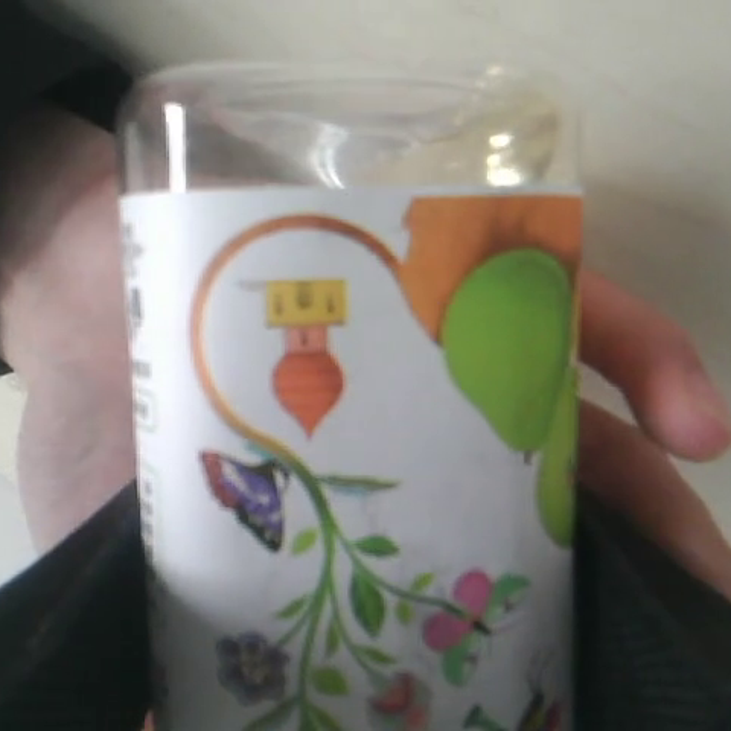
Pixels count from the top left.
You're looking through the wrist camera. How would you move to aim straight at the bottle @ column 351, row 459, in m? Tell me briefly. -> Go 0.003 metres left and 0.033 metres up.
